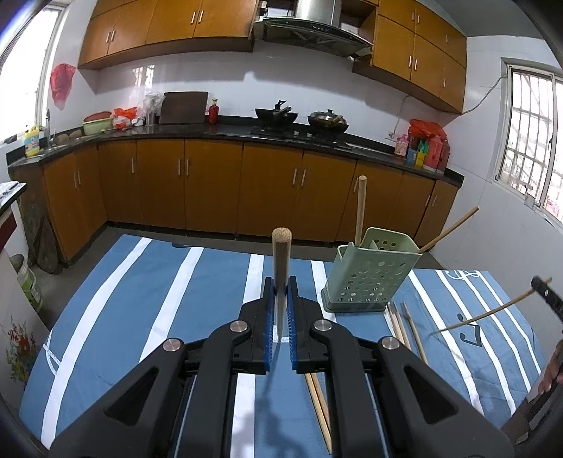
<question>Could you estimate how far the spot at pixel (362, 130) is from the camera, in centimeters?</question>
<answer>181.0 centimeters.</answer>
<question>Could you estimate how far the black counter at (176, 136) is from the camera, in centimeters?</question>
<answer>119.0 centimeters.</answer>
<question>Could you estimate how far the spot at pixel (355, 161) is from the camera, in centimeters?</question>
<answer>138.8 centimeters.</answer>
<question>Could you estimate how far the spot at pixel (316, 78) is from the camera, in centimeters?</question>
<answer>155.4 centimeters.</answer>
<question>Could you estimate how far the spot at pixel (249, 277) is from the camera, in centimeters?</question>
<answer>40.8 centimeters.</answer>
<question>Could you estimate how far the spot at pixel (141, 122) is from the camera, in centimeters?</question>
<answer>148.9 centimeters.</answer>
